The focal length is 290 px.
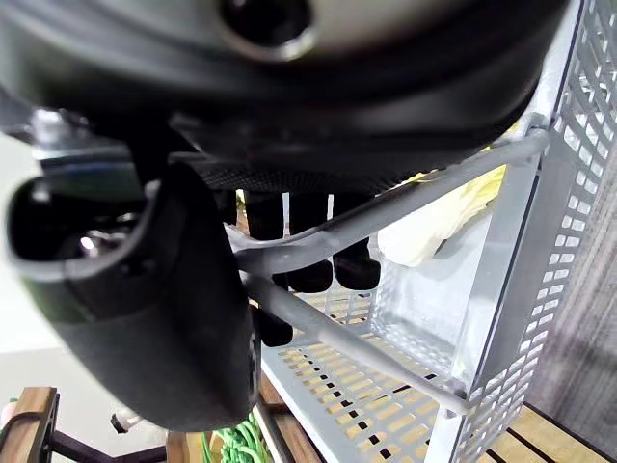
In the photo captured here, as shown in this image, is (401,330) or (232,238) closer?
(232,238)

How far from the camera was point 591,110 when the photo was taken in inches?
5.74

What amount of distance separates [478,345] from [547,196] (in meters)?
0.08

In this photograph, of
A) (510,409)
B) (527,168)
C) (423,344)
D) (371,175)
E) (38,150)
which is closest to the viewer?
(38,150)

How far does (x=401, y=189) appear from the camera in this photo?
0.09 metres

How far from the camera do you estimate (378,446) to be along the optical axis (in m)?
0.22

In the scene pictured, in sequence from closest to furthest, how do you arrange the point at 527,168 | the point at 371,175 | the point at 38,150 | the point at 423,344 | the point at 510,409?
the point at 38,150 < the point at 371,175 < the point at 527,168 < the point at 510,409 < the point at 423,344

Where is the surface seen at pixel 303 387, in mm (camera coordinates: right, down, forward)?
(-10, 134, 257)

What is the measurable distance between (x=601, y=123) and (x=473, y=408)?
17.6cm

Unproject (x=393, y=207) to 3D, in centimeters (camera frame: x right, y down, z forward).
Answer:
(2.5, -0.9, 9.1)

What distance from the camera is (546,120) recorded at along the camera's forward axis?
0.12 meters

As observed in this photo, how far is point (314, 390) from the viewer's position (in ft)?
0.84

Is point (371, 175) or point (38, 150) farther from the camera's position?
point (371, 175)

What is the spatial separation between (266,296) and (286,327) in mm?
24

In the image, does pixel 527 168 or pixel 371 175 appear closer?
pixel 371 175

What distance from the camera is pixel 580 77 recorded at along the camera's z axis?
0.13 meters

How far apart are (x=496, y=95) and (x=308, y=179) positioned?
38 mm

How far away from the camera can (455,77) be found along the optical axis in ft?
0.15

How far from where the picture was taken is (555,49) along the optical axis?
0.387 ft

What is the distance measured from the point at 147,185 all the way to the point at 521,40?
63 millimetres

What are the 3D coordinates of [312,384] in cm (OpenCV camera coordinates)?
(-0.1, 13.4, 26.3)

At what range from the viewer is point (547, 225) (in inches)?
5.75

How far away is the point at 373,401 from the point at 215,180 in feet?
0.85
